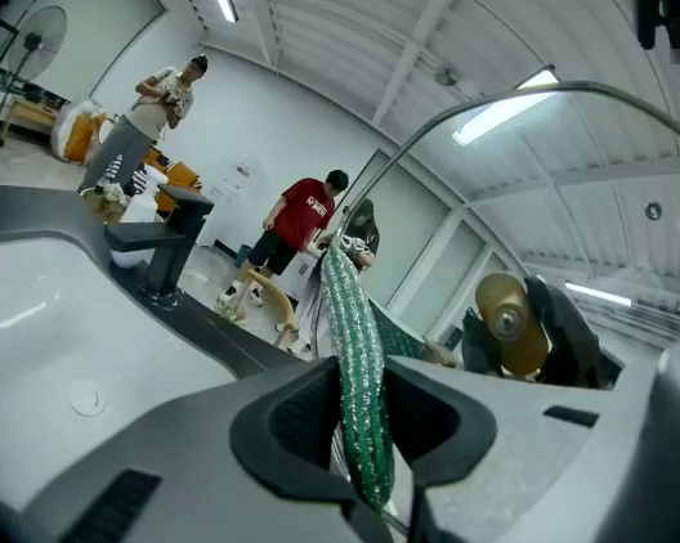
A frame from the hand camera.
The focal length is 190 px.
Input: Say the depth of the green glittery scrub sponge. Use metres.
Output: 0.09
Input: For my depth test, please say which of the spot at pixel (296,264) and the spot at pixel (359,378) is the farther object.
Output: spot at pixel (296,264)
Input: I need the actual distance from the spot at pixel (227,196) to the spot at pixel (407,216), not the on-screen one. Use metres.
Output: 2.58
